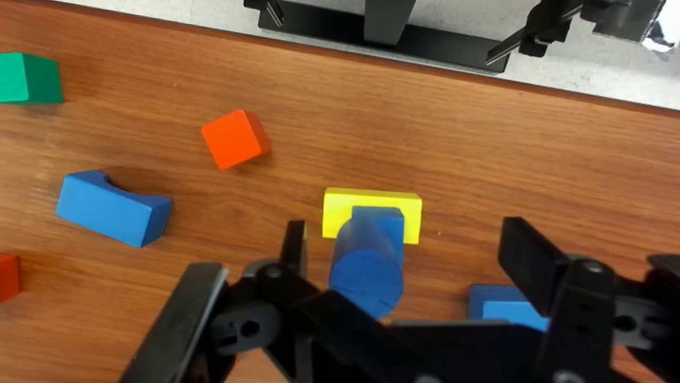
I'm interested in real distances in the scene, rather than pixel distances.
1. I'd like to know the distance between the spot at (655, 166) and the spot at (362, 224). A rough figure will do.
Approx. 21 cm
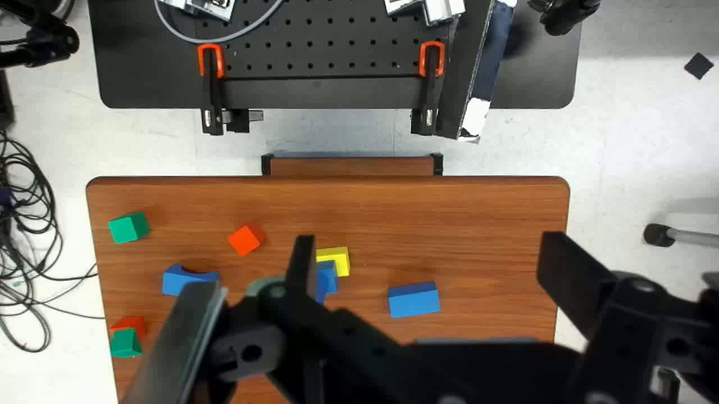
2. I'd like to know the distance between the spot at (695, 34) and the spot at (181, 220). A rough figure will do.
Approx. 137 cm
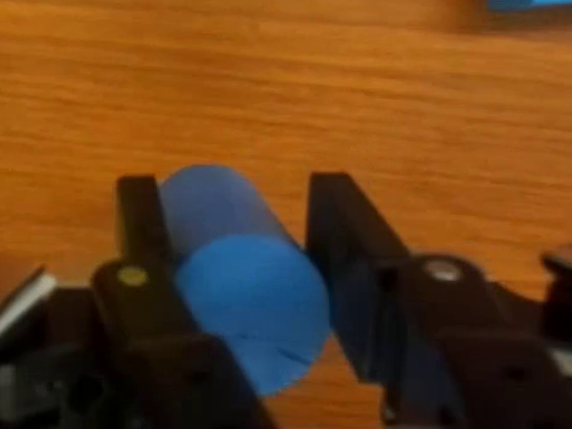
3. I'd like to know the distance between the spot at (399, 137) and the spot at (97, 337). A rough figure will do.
Approx. 16 cm
